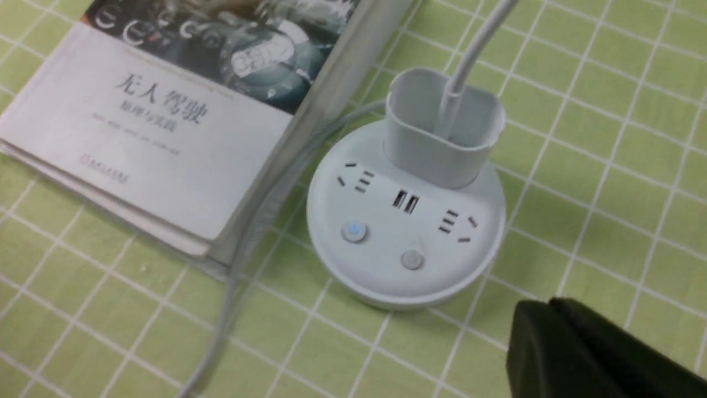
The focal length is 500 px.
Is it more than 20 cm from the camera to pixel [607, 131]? yes
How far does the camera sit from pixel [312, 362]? Close to 33.3 cm.
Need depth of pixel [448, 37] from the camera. Somewhere near 42.0 cm.
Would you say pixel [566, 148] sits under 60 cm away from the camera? yes
